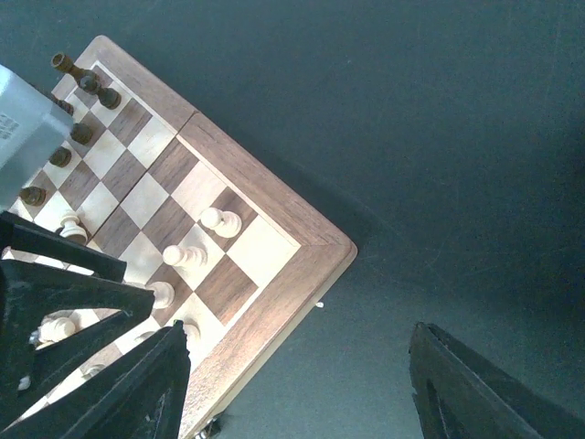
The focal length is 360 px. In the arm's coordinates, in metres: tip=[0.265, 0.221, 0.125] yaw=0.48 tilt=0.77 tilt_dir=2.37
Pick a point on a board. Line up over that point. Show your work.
Board: pixel (157, 164)
Going straight down, the gripper lands at: (359, 331)
Gap right in the picture ~ -0.129 m
Gap up in the picture ~ 0.110 m
Picture right, in the arm's axes = (cos(yaw), sin(yaw)) = (cos(0.48), sin(0.48)) = (0.887, 0.462)
Picture up, in the arm's axes = (-sin(yaw), cos(yaw)) = (-0.462, 0.887)
Move = gap right * picture right + gap up * picture up = -0.129 * (0.887, 0.462) + 0.110 * (-0.462, 0.887) = (-0.165, 0.038) m
Target = tip + move = (0.265, 0.221) + (-0.165, 0.038) = (0.100, 0.259) m
Length of the move = sqrt((-0.165)**2 + 0.038**2) = 0.169 m
Lined up already (within 0.02 m)? 0.169 >= 0.02, so no
